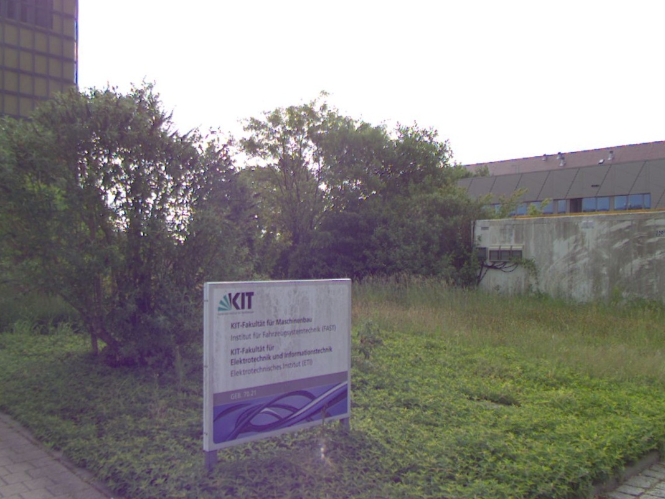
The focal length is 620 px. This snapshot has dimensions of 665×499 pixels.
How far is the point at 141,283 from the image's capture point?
6.65 metres

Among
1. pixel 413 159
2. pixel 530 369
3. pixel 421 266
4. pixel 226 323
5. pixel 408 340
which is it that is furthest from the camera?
pixel 413 159

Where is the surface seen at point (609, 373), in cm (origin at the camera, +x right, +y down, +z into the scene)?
(324, 142, 785)

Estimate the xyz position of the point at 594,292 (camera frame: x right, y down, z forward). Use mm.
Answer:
(6489, 1048, 16593)

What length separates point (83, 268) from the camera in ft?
18.9

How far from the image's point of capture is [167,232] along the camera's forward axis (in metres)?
6.33

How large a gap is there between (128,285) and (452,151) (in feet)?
64.2

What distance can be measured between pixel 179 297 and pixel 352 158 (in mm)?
15769

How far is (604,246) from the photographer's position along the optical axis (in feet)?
54.1

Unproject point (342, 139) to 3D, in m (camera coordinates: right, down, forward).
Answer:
(0.28, -3.66, 21.68)

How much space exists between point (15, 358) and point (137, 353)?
1.75 meters

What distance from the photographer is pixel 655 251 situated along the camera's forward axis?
51.7 feet

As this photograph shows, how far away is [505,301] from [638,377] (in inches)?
327

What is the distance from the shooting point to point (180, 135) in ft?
23.3

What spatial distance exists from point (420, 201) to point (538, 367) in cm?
1160

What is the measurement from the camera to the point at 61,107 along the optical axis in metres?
5.67

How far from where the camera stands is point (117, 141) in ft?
18.9

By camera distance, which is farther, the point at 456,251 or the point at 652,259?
the point at 456,251

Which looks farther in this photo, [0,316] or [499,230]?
[499,230]

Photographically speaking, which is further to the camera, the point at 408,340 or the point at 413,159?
the point at 413,159

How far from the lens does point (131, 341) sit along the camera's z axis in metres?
6.28

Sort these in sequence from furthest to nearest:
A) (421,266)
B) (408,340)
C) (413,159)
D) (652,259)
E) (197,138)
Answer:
(413,159)
(421,266)
(652,259)
(408,340)
(197,138)

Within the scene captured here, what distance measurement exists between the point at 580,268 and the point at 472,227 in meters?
3.29
